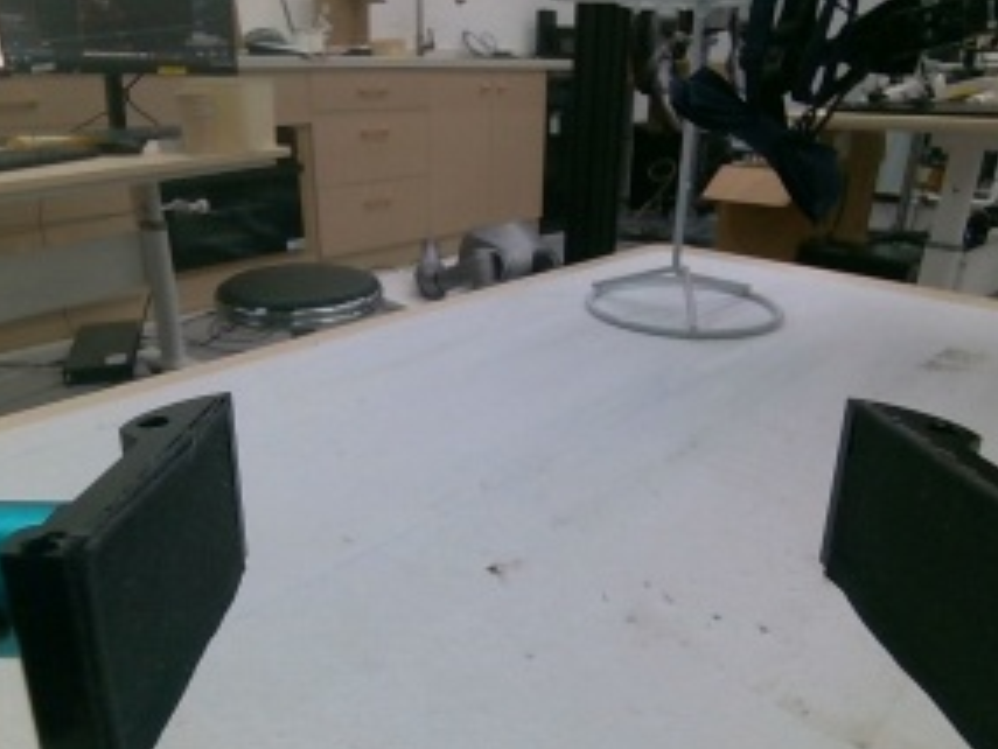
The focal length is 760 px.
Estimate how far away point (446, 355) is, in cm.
46.6
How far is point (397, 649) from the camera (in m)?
0.232
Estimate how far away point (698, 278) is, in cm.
60.6
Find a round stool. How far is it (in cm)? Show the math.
Location: (295, 295)
Opposite edges: (218, 297), (379, 297)
Size in pixels = 379 - 218 = 161 px
Actual size ~ 29.6 cm
Depth = focal length * actual size / size in pixels = 760 * 29.6 / 161 = 139.7 cm
